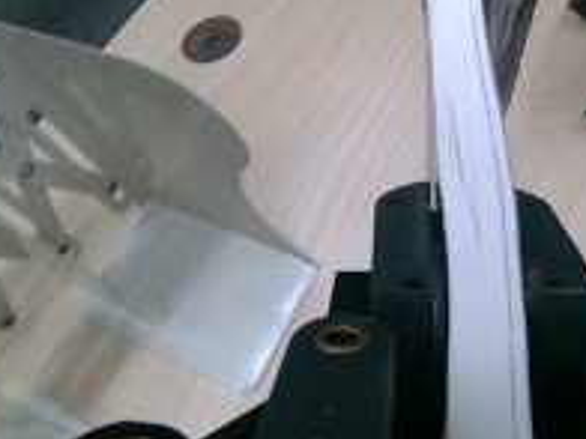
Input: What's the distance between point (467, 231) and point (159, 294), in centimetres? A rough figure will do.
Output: 36 cm
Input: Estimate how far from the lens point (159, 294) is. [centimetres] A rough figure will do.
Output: 43 cm
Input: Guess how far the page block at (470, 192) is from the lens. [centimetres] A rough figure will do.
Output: 8 cm
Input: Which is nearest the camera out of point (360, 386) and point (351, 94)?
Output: Point (360, 386)
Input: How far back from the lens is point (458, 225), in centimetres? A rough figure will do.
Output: 8 cm
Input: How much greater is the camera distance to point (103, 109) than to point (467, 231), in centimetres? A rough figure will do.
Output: 27 cm
